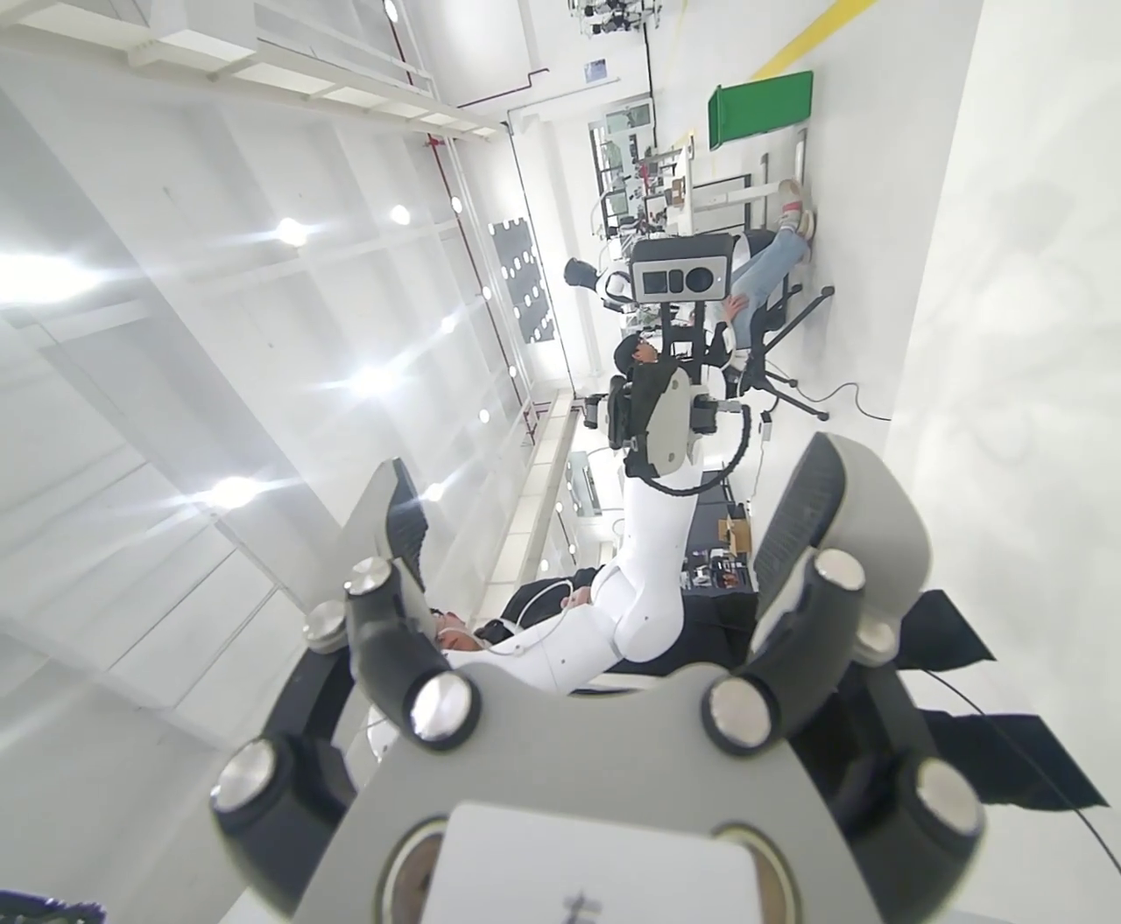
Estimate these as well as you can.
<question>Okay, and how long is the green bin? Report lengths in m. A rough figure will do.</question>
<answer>0.5</answer>
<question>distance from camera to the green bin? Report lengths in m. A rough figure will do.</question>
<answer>1.9</answer>
